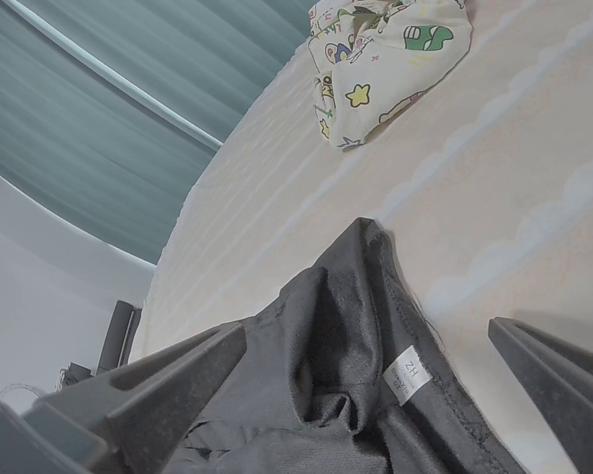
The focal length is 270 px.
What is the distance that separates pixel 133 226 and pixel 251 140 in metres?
2.045

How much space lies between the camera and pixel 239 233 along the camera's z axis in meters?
0.418

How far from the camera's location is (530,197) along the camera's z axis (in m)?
0.093

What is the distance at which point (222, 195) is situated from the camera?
676 mm

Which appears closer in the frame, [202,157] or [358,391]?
[358,391]

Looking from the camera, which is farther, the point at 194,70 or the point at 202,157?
the point at 202,157

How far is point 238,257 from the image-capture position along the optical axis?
0.375m

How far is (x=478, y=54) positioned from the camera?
14.6cm

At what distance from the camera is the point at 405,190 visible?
0.166 meters

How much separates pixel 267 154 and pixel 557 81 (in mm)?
456

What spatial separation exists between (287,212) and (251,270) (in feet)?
0.264

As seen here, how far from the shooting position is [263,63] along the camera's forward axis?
1.314 m

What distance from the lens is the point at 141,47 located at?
1.229 m

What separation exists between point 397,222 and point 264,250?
0.183 m

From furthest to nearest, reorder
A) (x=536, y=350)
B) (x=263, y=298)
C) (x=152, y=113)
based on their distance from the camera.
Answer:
(x=152, y=113) > (x=263, y=298) > (x=536, y=350)

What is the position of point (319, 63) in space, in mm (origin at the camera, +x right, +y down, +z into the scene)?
(23, -231, 313)

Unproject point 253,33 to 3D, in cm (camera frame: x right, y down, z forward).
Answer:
(-28.5, -106.0, 119.7)

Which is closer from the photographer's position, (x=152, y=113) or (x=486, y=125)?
(x=486, y=125)

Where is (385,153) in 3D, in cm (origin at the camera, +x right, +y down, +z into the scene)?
(7.0, -6.6, 19.8)

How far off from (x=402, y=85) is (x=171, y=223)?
7.729ft

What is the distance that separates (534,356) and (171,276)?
0.892 m

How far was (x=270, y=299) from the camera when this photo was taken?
256 millimetres

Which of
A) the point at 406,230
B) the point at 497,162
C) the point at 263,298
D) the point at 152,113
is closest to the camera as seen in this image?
the point at 497,162
